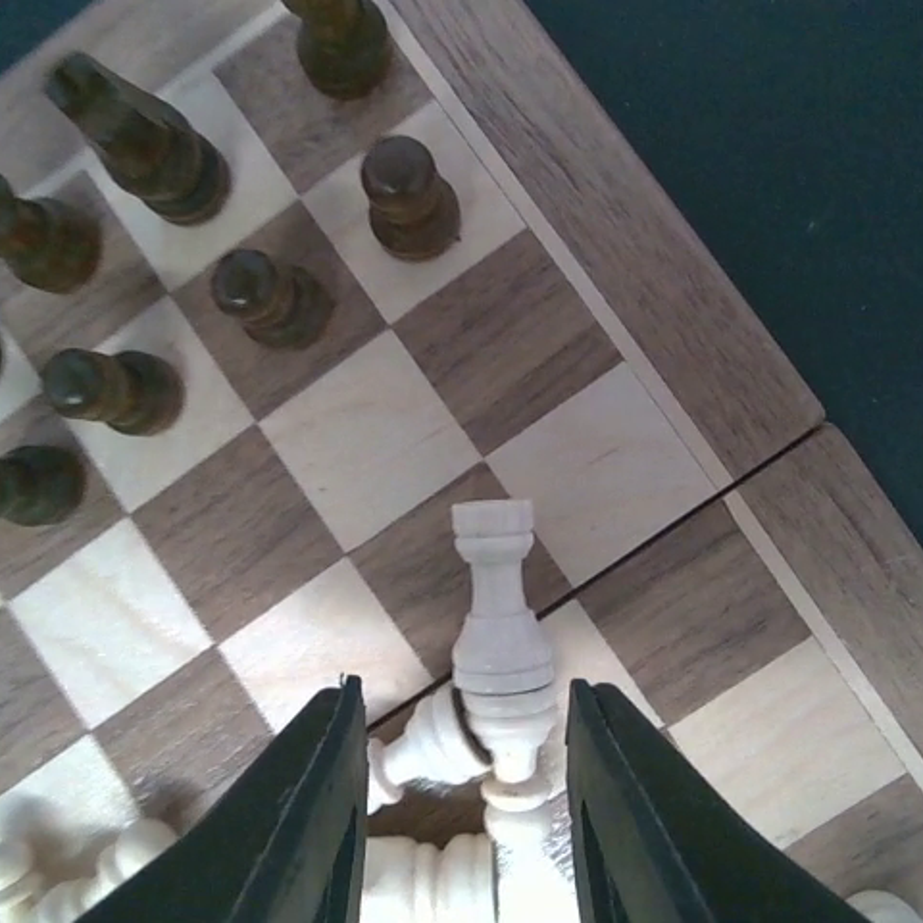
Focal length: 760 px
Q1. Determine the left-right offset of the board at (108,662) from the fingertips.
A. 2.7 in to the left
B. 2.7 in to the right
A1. A. 2.7 in to the left

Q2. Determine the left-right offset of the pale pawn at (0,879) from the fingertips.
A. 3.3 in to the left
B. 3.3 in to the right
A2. A. 3.3 in to the left

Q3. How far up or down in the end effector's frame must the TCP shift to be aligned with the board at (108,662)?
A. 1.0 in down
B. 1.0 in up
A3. A. 1.0 in down

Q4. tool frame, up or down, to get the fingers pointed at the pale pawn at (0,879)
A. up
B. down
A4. B. down

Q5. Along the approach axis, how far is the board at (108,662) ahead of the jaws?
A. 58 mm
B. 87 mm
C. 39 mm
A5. C. 39 mm

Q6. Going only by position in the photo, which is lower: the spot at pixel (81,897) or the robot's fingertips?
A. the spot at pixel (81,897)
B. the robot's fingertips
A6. A. the spot at pixel (81,897)

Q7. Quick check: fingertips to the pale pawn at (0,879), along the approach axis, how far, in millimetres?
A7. 15 mm

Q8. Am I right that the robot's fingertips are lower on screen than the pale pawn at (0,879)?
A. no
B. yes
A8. A. no

